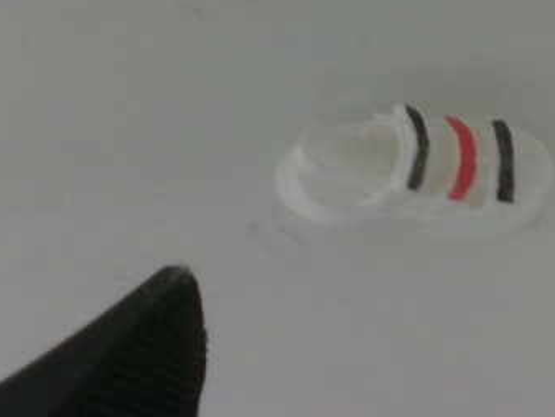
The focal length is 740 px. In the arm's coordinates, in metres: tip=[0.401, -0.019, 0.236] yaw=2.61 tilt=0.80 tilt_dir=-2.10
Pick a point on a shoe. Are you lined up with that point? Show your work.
Shoe: at (415, 167)
Spot straight below the gripper: below the picture
Offset right in the picture ≈ 0.003 m
Offset up in the picture ≈ 0.103 m
Picture right, in the arm's axes = (cos(yaw), sin(yaw)) = (cos(2.61), sin(2.61)) = (-0.862, 0.507)
Picture up, in the arm's axes = (-sin(yaw), cos(yaw)) = (-0.507, -0.862)
Move = offset right × picture right + offset up × picture up = 0.003 × (-0.862, 0.507) + 0.103 × (-0.507, -0.862) = (-0.055, -0.087) m
Target = tip + move = (0.401, -0.019) + (-0.055, -0.087) = (0.346, -0.106) m
Distance to move = √((-0.055)² + (-0.087)²) = 0.103 m
Lined up (within 0.02 m)? 0.103 ≥ 0.02, so no
